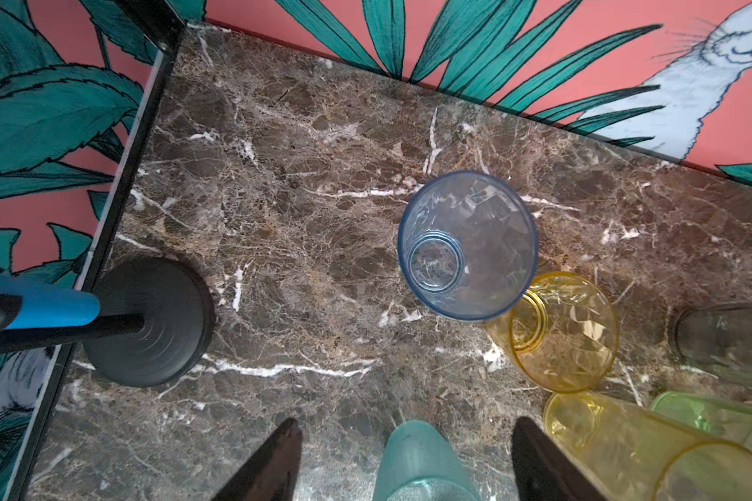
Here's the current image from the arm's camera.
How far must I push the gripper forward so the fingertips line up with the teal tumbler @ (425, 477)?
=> 5.2 centimetres.
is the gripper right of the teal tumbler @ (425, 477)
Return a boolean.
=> False
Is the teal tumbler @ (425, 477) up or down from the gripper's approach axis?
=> Down.
